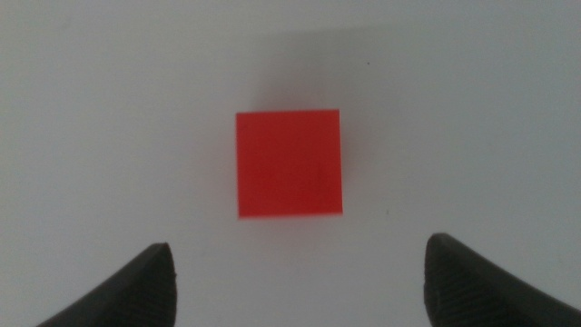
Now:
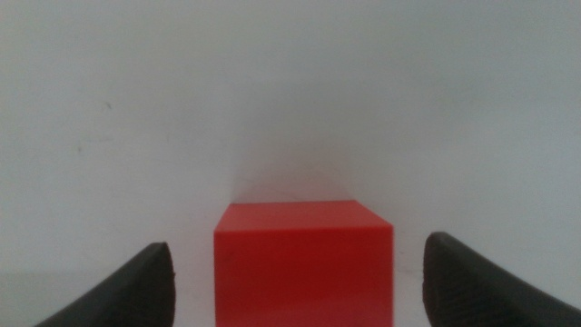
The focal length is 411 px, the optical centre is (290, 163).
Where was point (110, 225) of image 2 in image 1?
out of view
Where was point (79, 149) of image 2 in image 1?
out of view
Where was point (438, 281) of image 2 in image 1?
on the gripper
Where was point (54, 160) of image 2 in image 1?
out of view
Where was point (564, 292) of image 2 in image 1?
out of view
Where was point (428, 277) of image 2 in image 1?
on the gripper
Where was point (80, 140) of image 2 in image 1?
out of view
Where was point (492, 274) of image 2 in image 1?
on the gripper
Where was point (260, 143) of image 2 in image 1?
out of view
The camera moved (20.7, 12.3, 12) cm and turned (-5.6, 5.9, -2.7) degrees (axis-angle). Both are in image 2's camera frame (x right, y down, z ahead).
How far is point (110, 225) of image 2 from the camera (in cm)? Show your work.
In image 1: out of view, so can't triangulate
Estimated depth ≈ 16.8 cm
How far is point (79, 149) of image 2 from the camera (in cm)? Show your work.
In image 1: out of view, so can't triangulate
Estimated depth ≈ 16.7 cm
